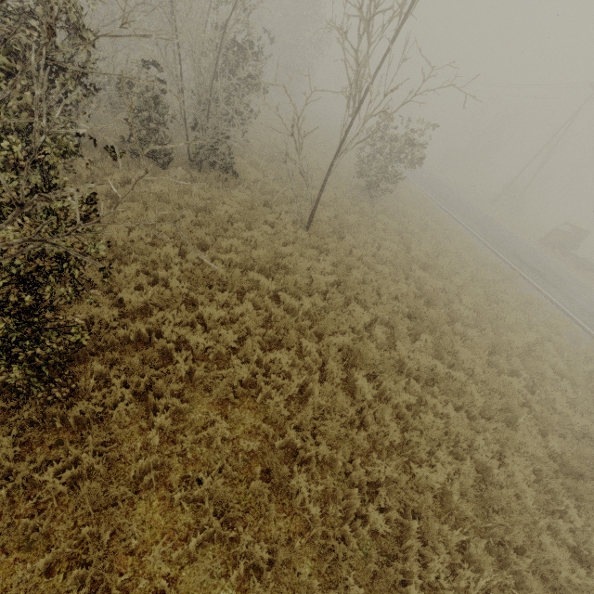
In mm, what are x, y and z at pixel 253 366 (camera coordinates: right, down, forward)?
(-854, 1369, 5879)

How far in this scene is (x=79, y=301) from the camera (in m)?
5.86

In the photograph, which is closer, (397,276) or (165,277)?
(165,277)

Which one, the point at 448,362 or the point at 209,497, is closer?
the point at 209,497

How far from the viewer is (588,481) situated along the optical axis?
264 inches

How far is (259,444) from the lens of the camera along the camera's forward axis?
486 centimetres

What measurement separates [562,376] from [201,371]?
37.9 feet

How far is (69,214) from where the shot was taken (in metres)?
3.28

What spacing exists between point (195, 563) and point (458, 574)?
3.80 m

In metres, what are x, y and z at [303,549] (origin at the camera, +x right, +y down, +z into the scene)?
(0.09, 3.29, 3.86)

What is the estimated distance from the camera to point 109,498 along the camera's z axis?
3781 mm

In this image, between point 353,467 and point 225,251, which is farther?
point 225,251

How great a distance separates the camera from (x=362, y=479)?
5.05 m

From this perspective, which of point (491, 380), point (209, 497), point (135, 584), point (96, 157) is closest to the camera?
point (135, 584)

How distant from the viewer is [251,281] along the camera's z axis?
827cm

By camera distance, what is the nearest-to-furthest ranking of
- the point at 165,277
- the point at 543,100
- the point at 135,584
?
the point at 135,584 → the point at 165,277 → the point at 543,100

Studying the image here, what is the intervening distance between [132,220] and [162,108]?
15.2 ft

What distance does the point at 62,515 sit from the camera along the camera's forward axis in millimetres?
3670

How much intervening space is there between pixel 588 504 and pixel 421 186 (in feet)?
86.3

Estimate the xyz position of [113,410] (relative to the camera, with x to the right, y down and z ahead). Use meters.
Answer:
(-2.74, 1.70, 4.44)

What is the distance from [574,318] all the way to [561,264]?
11.4 m

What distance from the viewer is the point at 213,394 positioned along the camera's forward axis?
218 inches
